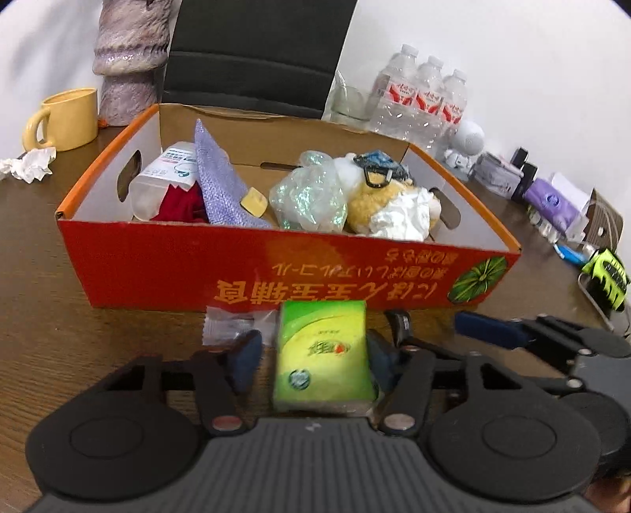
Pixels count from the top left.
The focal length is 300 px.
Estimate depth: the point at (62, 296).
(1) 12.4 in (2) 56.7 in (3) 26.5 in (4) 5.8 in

(4)

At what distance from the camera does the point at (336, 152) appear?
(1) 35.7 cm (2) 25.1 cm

(1)

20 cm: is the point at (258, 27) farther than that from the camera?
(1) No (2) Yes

(2)

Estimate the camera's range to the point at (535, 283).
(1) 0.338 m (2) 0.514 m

(1)

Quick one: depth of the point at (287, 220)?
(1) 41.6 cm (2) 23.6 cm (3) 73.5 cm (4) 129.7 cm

(2)

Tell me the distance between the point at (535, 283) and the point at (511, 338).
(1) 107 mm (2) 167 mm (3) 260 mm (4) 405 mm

(3)

